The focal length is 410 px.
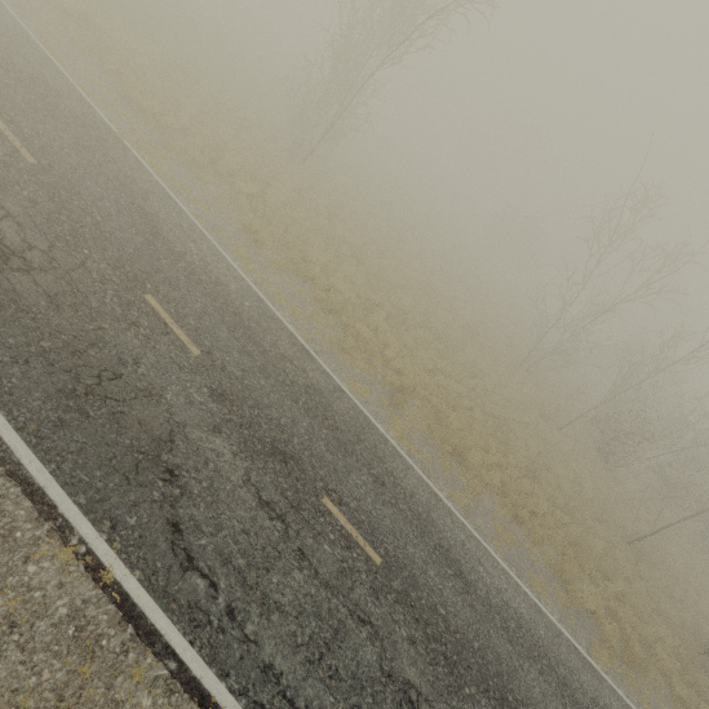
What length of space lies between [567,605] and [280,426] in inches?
422

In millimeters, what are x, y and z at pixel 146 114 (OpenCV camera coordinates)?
(-7479, -8655, 15170)

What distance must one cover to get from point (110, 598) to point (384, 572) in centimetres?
499

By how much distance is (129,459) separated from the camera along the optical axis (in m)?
6.65

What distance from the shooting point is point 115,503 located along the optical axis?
6133 millimetres

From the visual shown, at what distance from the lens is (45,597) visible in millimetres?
5114

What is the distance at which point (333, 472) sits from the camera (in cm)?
933

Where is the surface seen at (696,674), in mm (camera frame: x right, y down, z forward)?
(12366, 11559, 14551)

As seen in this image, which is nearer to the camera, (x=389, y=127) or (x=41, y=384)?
(x=41, y=384)

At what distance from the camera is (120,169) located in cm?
1166

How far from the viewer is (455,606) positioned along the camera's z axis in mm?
9051

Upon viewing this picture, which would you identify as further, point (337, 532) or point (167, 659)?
point (337, 532)

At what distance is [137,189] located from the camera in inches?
456

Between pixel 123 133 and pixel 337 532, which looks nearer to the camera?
pixel 337 532

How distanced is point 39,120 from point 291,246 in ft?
26.2

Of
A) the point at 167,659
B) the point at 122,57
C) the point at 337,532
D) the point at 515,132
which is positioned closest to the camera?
the point at 167,659

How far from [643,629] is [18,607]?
60.2 ft

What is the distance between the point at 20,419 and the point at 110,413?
1.18 m

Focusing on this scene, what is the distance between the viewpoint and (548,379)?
28765 mm

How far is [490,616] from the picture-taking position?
31.4 feet

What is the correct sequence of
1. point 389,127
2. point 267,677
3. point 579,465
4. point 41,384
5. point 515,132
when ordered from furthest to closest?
point 515,132 > point 389,127 > point 579,465 > point 41,384 > point 267,677

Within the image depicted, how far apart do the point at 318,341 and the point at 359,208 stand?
15259mm
